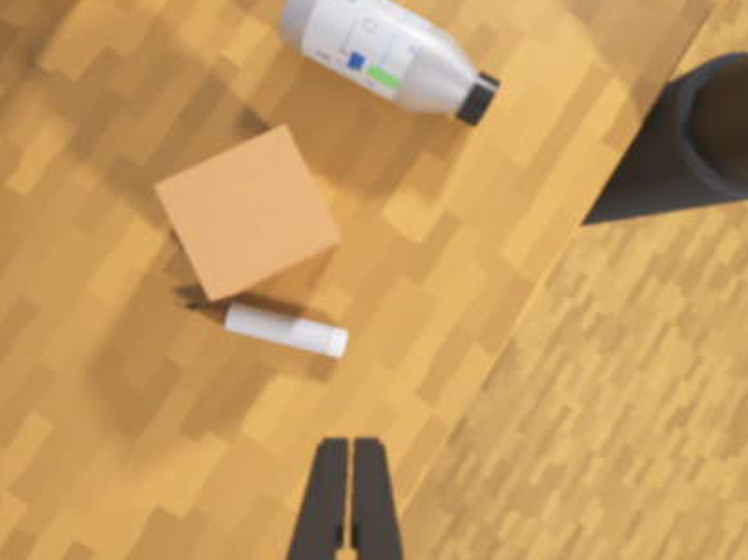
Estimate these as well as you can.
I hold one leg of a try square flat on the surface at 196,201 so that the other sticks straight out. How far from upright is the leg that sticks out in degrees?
0°
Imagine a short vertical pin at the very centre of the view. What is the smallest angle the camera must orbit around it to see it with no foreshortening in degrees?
86°
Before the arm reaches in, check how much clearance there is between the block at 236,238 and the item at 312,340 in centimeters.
0.5 centimetres
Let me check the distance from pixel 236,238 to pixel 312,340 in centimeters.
8.3 centimetres
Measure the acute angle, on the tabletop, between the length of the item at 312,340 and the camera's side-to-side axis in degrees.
14°
